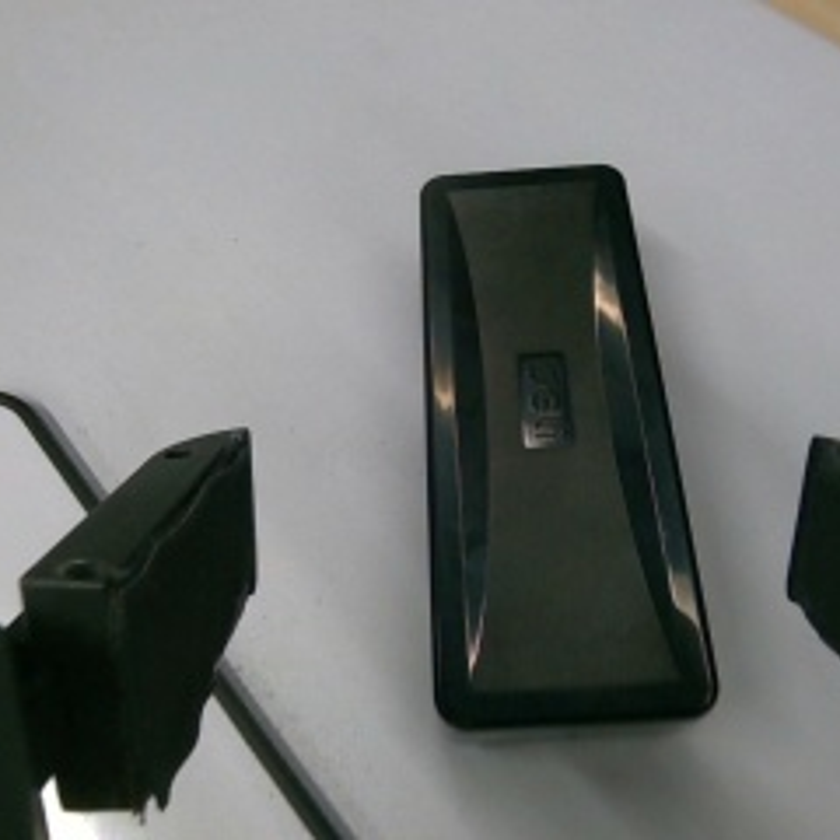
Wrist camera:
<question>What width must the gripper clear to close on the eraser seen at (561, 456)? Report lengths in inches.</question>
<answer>1.9 inches.</answer>
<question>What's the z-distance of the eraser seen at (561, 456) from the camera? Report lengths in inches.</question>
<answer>5.8 inches.</answer>
